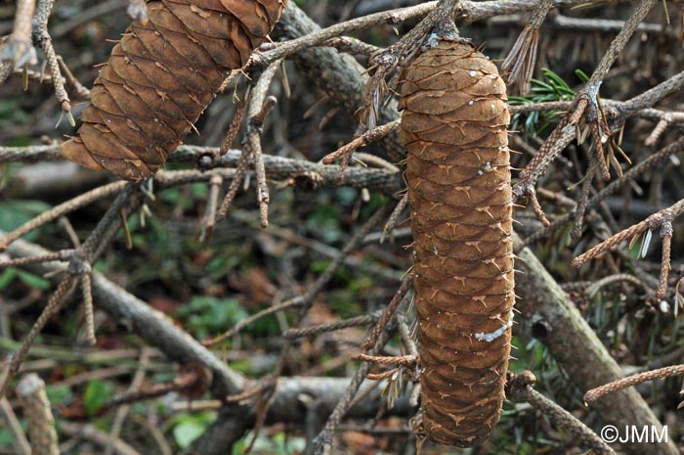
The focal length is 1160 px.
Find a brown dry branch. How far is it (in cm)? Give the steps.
Pixel: (255, 134)
Edges: (261, 226), (271, 64)
Span in the image = √((271 − 261)² + (226 − 64)²) = 162 px
Real span ≈ 6.6 cm
Depth = focal length × real span / span in the image = 1160 × 6.6 / 162 = 47.3 cm
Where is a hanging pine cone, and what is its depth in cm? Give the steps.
Pixel: (458, 235)
Edges: (452, 38), (467, 446)
Span in the image = √((467 − 452)² + (446 − 38)²) = 408 px
Real span ≈ 14.5 cm
Depth = focal length × real span / span in the image = 1160 × 14.5 / 408 = 41.2 cm
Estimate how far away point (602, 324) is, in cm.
62.3
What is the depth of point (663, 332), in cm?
62.6
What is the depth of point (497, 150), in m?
0.41
